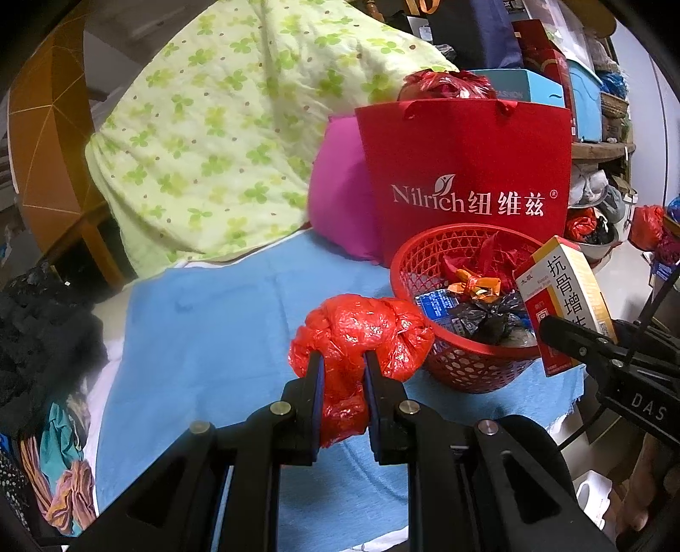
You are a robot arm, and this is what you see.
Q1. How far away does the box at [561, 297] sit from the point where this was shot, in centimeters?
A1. 11.6 cm

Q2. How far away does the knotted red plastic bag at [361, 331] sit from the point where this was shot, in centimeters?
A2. 12.5 cm

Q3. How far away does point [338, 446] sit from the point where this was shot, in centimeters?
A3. 27.4 cm

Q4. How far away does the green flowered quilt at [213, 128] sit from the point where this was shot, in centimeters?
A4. 82.5 cm

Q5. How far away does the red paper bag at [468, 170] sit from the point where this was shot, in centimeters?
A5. 29.7 cm

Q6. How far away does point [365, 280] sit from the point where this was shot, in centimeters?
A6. 53.3 cm

